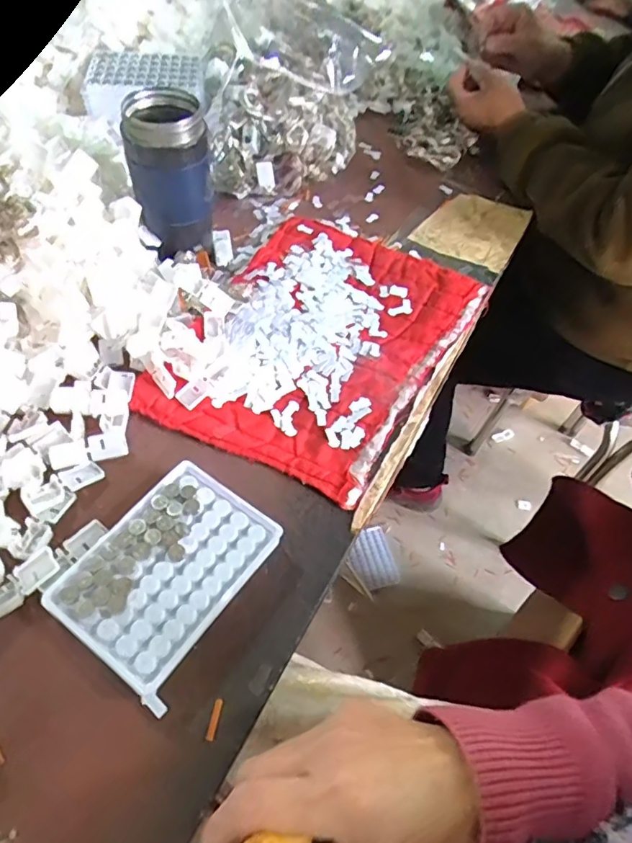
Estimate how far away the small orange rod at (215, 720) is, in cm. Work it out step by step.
Edges: (220, 698), (208, 742)
True span ≈ 2.7 cm
Span in the image = sqrt((220 - 208)^2 + (742 - 698)^2) = 46 px
Focal length ≈ 540 px
Depth = focal length * true span / span in the image = 540 * 2.7 / 46 = 31.7 cm
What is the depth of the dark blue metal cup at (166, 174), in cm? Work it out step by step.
Edges: (159, 88), (172, 257)
True span ≈ 15.9 cm
Span in the image = sqrt((172 - 159)^2 + (257 - 88)^2) = 169 px
Depth = focal length * true span / span in the image = 540 * 15.9 / 169 = 50.8 cm
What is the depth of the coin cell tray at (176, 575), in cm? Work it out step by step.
Edges: (251, 505), (100, 660)
True span ≈ 14.6 cm
Span in the image = sqrt((251 - 100)^2 + (660 - 505)^2) = 216 px
Depth = focal length * true span / span in the image = 540 * 14.6 / 216 = 36.5 cm
